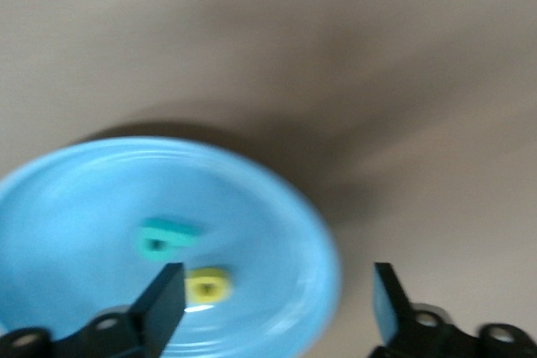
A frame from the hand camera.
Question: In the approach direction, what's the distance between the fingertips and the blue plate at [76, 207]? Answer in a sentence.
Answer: The along-axis distance from the fingertips to the blue plate at [76, 207] works out to 37 millimeters.

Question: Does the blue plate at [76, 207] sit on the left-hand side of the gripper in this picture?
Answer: Yes

